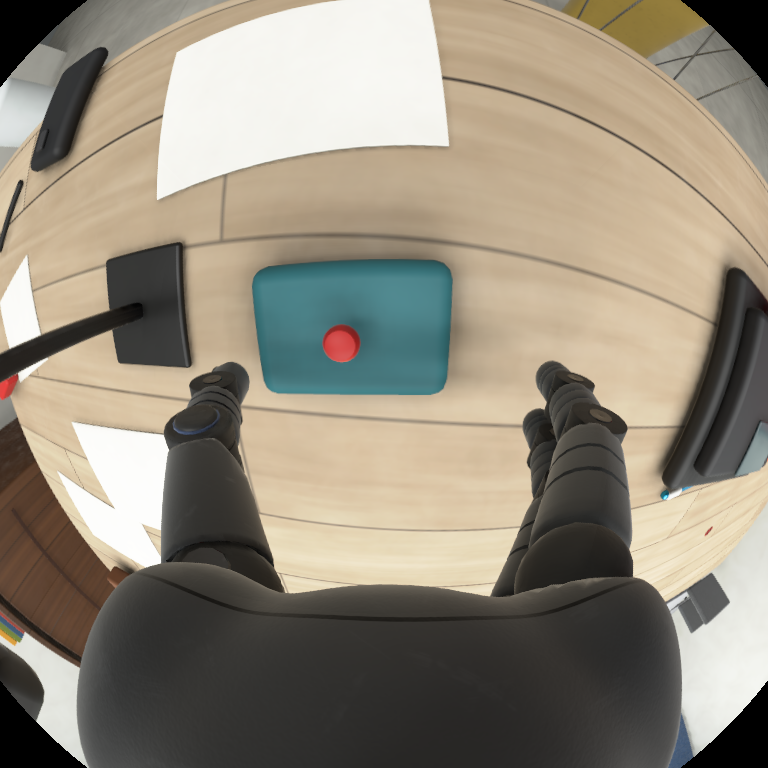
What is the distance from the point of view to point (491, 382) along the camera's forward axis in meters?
0.222

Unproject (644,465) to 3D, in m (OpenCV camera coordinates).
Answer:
(0.335, 0.105, 0.260)

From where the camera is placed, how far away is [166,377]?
0.750ft

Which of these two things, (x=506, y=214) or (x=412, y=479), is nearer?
(x=506, y=214)

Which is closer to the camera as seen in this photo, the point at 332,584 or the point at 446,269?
the point at 446,269

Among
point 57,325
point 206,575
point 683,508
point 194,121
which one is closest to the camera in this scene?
point 206,575

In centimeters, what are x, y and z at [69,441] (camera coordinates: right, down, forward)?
(-53.6, 9.8, 28.2)

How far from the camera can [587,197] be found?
15.8 cm

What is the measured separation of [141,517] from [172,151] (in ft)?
1.628

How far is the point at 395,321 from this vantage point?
0.561ft

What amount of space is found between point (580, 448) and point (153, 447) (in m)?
0.380

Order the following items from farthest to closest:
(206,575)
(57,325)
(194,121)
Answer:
(57,325), (194,121), (206,575)

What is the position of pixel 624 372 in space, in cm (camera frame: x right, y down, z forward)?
(23.0, -1.1, 21.4)

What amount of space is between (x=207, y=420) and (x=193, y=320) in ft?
0.564

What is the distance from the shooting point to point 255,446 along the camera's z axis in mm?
254

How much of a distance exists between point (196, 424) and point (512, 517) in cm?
32.1

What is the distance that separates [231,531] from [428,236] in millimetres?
196

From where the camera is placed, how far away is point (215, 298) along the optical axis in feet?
0.656

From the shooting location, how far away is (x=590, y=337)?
203mm

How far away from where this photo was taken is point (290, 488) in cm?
27.3

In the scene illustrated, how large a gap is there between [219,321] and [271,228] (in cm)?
8.5

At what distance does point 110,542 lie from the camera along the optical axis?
15.77 inches
